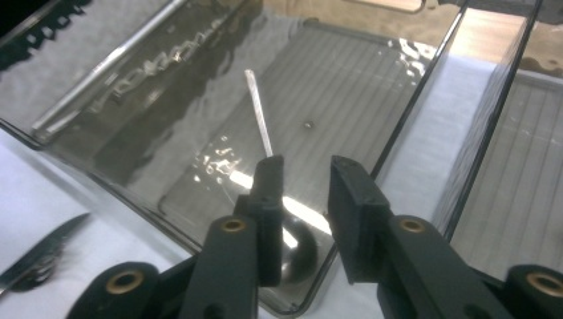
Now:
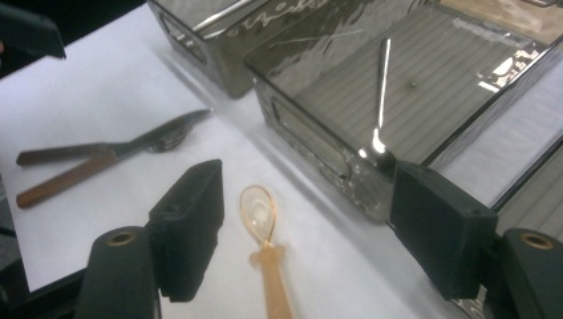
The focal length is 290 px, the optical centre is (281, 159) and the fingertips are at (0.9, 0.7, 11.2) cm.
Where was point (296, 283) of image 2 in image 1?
out of view
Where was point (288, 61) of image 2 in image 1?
[158, 141]
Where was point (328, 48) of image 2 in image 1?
[206, 107]
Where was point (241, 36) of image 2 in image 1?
[92, 125]
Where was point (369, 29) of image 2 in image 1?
[251, 69]
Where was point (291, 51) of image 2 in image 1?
[156, 130]
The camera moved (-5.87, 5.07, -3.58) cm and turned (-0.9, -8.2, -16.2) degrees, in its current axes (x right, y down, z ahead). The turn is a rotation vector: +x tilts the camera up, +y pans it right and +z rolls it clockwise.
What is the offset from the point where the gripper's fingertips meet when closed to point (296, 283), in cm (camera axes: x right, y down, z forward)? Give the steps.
Same point in image 1: out of view, so can't triangulate
Depth ≈ 20.7 cm
Right of the camera = (x − centre x) × depth ÷ focal length = (296 − 281) × 20.7 ÷ 290 = 1.1 cm
Down from the camera = (y − centre y) × depth ÷ focal length = (283 − 159) × 20.7 ÷ 290 = 8.9 cm
From the fingertips = (right, down, depth) − fingertips = (1.1, 8.9, 20.7) − (0.9, 0.7, 11.2) = (0.2, 8.2, 9.5) cm
Between the fingers? no
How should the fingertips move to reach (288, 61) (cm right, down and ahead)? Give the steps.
Same point in image 1: (158, 141)
Lens distortion: small
Without the rotation = (158, 141) rotated by (0.9, 8.2, 16.2) degrees = (214, 111)
Disparity in x = 214 − 288 = -74 px
Pixels from centre = 214 − 281 = -67 px
Depth = (focal length × move right − pixels from centre × move ahead) ÷ disparity = (290 × (-5.87) − (-67) × (-3.58)) ÷ (-74) = (-1702.3 − 239.86) ÷ (-74) = -1942.16 ÷ (-74) = 26.2 cm
Right of the camera = (x − centre x) × depth ÷ focal length = (288 − 281) × 26.2 ÷ 290 = 0.6 cm
Down from the camera = (y − centre y) × depth ÷ focal length = (61 − 159) × 26.2 ÷ 290 = -8.9 cm
From the fingertips = (right, down, depth) − fingertips = (0.6, -8.9, 26.2) − (0.9, 0.7, 11.2) = (-0.3, -9.6, 15.0) cm
Between the fingers? no
